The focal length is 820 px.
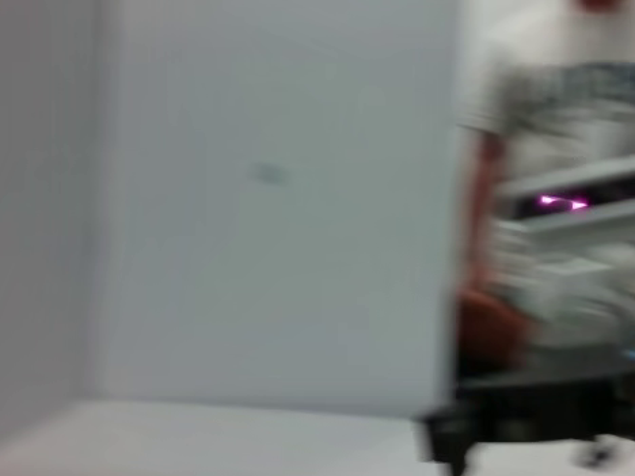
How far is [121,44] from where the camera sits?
0.876 m

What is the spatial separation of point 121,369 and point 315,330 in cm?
22.2

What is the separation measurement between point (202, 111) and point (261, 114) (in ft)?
0.208

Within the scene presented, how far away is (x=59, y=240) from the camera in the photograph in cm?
86.7

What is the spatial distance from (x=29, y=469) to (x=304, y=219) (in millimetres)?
364

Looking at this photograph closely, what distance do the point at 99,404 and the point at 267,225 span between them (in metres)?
0.262

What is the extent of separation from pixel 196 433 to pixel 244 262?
189 millimetres

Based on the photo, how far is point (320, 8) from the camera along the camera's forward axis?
2.800 feet

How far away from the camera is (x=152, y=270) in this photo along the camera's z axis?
0.899 meters

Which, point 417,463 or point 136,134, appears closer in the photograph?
point 417,463

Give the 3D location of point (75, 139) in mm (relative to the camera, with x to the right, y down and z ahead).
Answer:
(-260, -107, 875)

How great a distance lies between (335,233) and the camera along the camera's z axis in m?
0.877

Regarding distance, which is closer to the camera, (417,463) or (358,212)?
(417,463)

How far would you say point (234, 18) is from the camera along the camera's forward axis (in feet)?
2.832

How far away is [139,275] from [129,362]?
9.8cm

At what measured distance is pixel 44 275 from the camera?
2.767 ft

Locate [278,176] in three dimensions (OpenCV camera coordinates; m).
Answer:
(-0.041, -0.065, 0.877)

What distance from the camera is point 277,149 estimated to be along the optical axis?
87.4cm

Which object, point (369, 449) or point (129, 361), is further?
point (129, 361)

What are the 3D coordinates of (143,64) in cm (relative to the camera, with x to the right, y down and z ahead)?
(-18.7, -18.7, 87.7)

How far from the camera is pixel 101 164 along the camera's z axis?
894 millimetres
